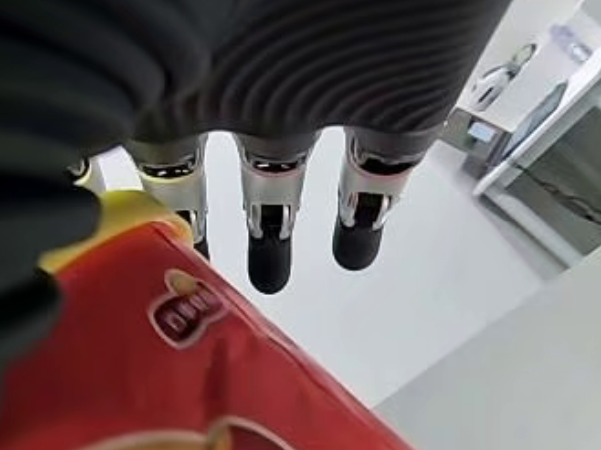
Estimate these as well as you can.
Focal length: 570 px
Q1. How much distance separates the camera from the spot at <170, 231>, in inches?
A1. 4.0 inches

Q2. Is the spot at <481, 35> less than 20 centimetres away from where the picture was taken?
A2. yes

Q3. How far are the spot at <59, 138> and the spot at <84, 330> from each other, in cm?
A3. 3.9 centimetres

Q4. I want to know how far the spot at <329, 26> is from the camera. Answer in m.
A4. 0.065 metres

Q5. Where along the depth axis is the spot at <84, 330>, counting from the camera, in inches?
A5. 3.4 inches

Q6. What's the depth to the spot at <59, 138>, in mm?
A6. 57 millimetres

